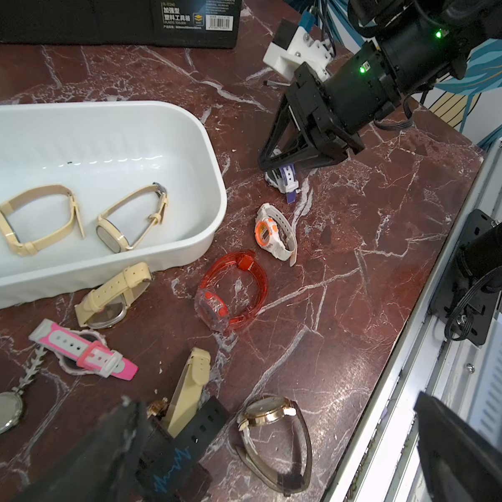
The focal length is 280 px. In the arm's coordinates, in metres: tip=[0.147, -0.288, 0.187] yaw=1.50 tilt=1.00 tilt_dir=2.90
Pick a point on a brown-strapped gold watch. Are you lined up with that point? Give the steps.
Brown-strapped gold watch: pixel (275, 434)
Going straight down, the gripper lands at: (232, 413)
Gap right in the image ≈ 0.044 m
Gap up in the image ≈ -0.015 m
Image right, in the arm's axes = (cos(yaw), sin(yaw)) = (cos(1.50), sin(1.50)) = (0.071, 0.997)
Image up, in the arm's axes = (-sin(yaw), cos(yaw)) = (-0.997, 0.071)
Move = gap right × image right + gap up × image up = 0.044 × (0.071, 0.997) + (-0.015) × (-0.997, 0.071) = (0.018, 0.043) m
Target = tip + move = (0.147, -0.288) + (0.018, 0.043) = (0.165, -0.245) m
Distance to move = √(0.018² + 0.043²) = 0.047 m
Lined up (within 0.02 m)? 0.047 ≥ 0.02, so no
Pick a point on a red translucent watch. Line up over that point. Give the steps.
Red translucent watch: pixel (236, 287)
Going straight down, the gripper lands at: (232, 413)
Gap right in the image ≈ 0.000 m
Gap up in the image ≈ 0.111 m
Image right, in the arm's axes = (cos(yaw), sin(yaw)) = (cos(1.50), sin(1.50)) = (0.071, 0.997)
Image up, in the arm's axes = (-sin(yaw), cos(yaw)) = (-0.997, 0.071)
Move = gap right × image right + gap up × image up = 0.000 × (0.071, 0.997) + 0.111 × (-0.997, 0.071) = (-0.111, 0.008) m
Target = tip + move = (0.147, -0.288) + (-0.111, 0.008) = (0.036, -0.280) m
Distance to move = √((-0.111)² + 0.008²) = 0.111 m
Lined up before moving (within 0.02 m)? 0.111 ≥ 0.02, so no
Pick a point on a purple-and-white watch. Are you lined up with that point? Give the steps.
Purple-and-white watch: pixel (286, 180)
Going straight down, the gripper lands at: (232, 413)
Gap right in the image ≈ 0.049 m
Gap up in the image ≈ 0.239 m
Image right, in the arm's axes = (cos(yaw), sin(yaw)) = (cos(1.50), sin(1.50)) = (0.071, 0.997)
Image up, in the arm's axes = (-sin(yaw), cos(yaw)) = (-0.997, 0.071)
Move = gap right × image right + gap up × image up = 0.049 × (0.071, 0.997) + 0.239 × (-0.997, 0.071) = (-0.235, 0.066) m
Target = tip + move = (0.147, -0.288) + (-0.235, 0.066) = (-0.088, -0.222) m
Distance to move = √((-0.235)² + 0.066²) = 0.244 m
Lined up (within 0.02 m)? 0.244 ≥ 0.02, so no
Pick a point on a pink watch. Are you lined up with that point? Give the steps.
Pink watch: pixel (83, 352)
Going straight down, the gripper lands at: (232, 413)
Gap right in the image ≈ -0.113 m
Gap up in the image ≈ 0.037 m
Image right, in the arm's axes = (cos(yaw), sin(yaw)) = (cos(1.50), sin(1.50)) = (0.071, 0.997)
Image up, in the arm's axes = (-sin(yaw), cos(yaw)) = (-0.997, 0.071)
Move = gap right × image right + gap up × image up = -0.113 × (0.071, 0.997) + 0.037 × (-0.997, 0.071) = (-0.045, -0.110) m
Target = tip + move = (0.147, -0.288) + (-0.045, -0.110) = (0.102, -0.398) m
Distance to move = √((-0.045)² + (-0.110)²) = 0.119 m
Lined up (within 0.02 m)? 0.119 ≥ 0.02, so no
